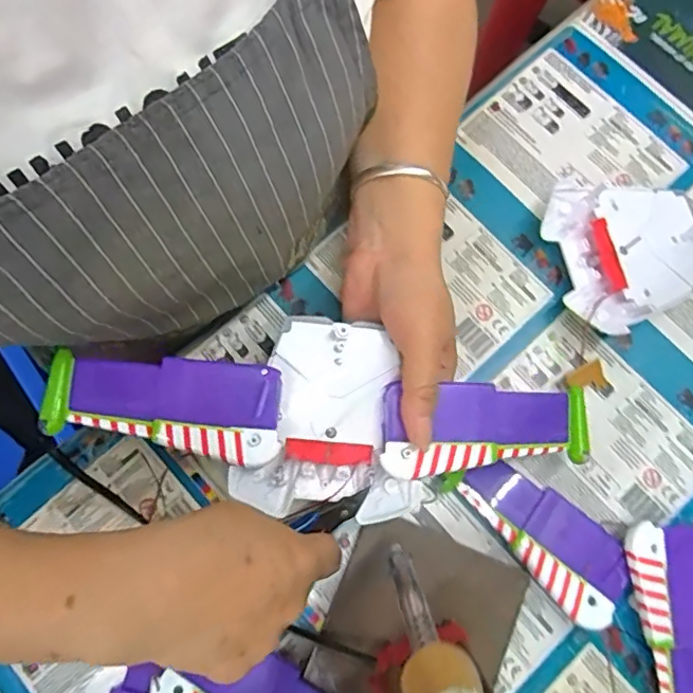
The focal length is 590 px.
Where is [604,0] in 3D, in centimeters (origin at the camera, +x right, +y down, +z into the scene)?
(19.8, -26.5, 43.8)

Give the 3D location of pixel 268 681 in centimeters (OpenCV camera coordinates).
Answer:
(-4.2, 18.2, 32.6)

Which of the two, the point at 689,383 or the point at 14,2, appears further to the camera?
the point at 689,383

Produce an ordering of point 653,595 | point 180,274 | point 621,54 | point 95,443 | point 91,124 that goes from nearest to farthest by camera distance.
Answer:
point 91,124
point 180,274
point 653,595
point 95,443
point 621,54

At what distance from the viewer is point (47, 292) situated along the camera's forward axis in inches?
9.90

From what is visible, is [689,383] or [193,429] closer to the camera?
[193,429]

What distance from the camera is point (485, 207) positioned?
0.406 meters

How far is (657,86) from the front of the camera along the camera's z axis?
420mm

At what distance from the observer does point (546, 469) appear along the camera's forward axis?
1.208ft

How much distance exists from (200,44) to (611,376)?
1.003ft

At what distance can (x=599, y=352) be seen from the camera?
38.1cm

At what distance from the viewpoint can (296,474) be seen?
33.7 centimetres

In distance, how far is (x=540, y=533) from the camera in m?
0.349

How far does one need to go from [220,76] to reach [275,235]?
8.6cm

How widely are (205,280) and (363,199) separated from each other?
0.110 metres

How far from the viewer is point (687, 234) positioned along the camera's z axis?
38.5cm

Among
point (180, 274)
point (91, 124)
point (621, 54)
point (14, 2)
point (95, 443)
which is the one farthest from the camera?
point (621, 54)

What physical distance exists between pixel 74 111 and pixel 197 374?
5.69 inches

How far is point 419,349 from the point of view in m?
0.315

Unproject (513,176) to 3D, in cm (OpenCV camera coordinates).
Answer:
(11.8, -12.0, 40.8)

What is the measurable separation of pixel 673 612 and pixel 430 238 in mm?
252

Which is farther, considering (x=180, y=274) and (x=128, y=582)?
(x=180, y=274)

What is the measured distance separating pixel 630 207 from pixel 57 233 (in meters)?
0.338
